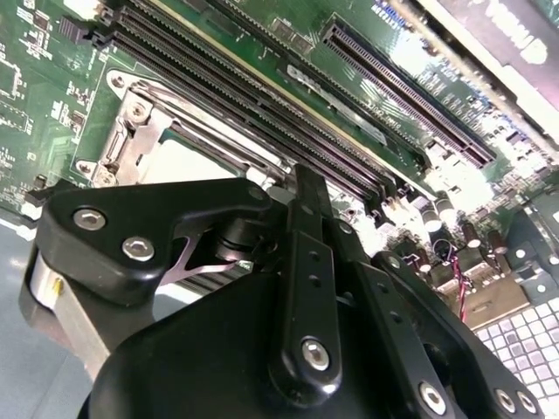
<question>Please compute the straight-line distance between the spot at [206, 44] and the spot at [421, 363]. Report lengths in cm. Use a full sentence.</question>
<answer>The real-world distance between the spot at [206, 44] and the spot at [421, 363] is approximately 12.3 centimetres.</answer>
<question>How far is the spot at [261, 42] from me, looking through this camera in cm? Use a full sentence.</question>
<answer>Relative to the camera, the spot at [261, 42] sits at a depth of 12.3 centimetres.</answer>
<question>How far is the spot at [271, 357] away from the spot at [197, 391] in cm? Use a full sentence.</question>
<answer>The spot at [271, 357] and the spot at [197, 391] sit about 1.5 centimetres from each other.</answer>
